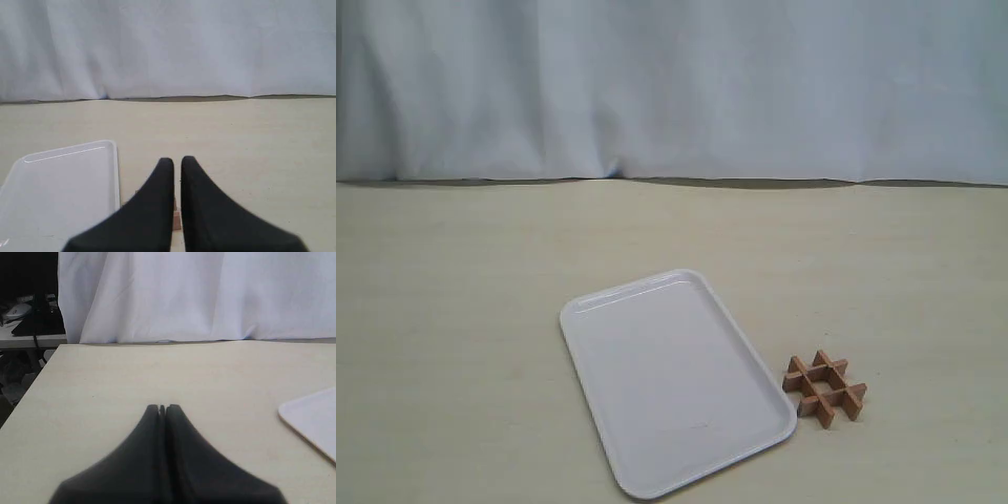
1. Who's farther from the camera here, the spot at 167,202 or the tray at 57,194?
the tray at 57,194
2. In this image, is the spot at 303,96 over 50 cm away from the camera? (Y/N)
Y
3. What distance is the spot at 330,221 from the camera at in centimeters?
33.0 cm
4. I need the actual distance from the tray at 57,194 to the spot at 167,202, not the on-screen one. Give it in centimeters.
39.7 cm
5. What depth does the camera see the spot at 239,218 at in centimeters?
6.6 cm
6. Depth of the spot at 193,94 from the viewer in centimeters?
68.6 cm
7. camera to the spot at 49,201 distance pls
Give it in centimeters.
40.6 cm
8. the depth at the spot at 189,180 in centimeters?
9.2 cm
